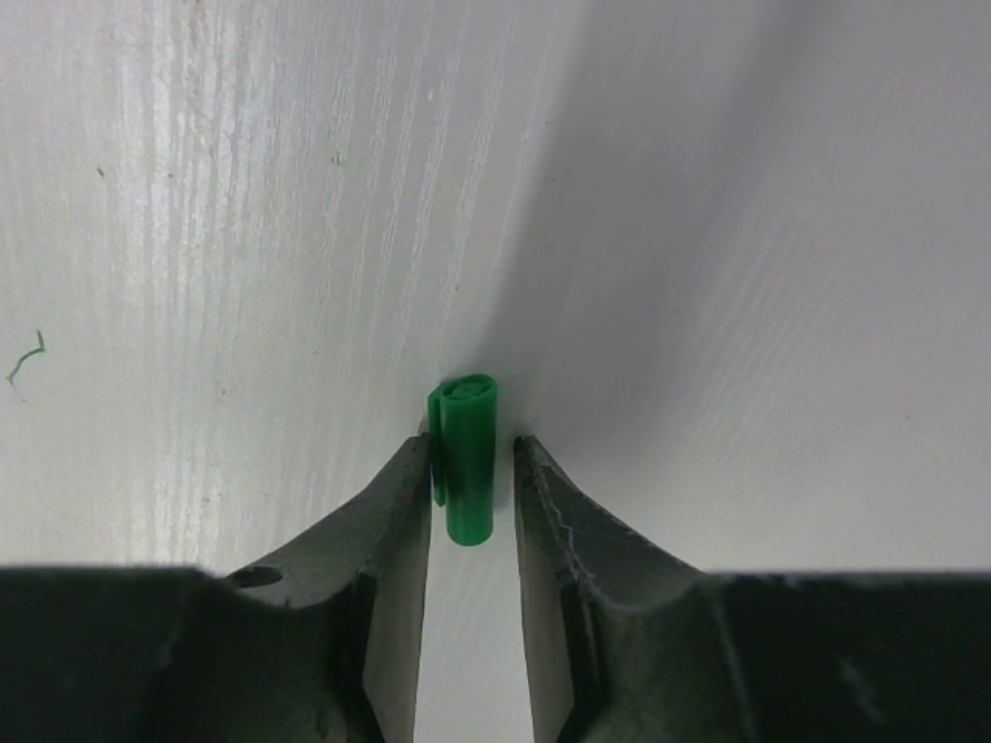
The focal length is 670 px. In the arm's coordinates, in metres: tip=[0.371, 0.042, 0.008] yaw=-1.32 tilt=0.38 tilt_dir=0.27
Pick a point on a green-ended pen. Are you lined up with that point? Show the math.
Green-ended pen: pixel (460, 403)
Going straight down, the gripper lands at: (471, 448)
Offset right in the picture ~ -0.002 m
Offset up in the picture ~ 0.017 m
Picture right, in the arm's axes = (cos(yaw), sin(yaw)) = (cos(-1.32), sin(-1.32)) = (0.248, -0.969)
Picture up, in the arm's axes = (-sin(yaw), cos(yaw)) = (0.969, 0.248)
Move = offset right * picture right + offset up * picture up = -0.002 * (0.248, -0.969) + 0.017 * (0.969, 0.248) = (0.016, 0.006) m
Goal = tip + move = (0.371, 0.042) + (0.016, 0.006) = (0.387, 0.048) m
Length of the move = sqrt(0.016**2 + 0.006**2) = 0.017 m
Lined up (within 0.02 m)? 0.017 < 0.02, so yes
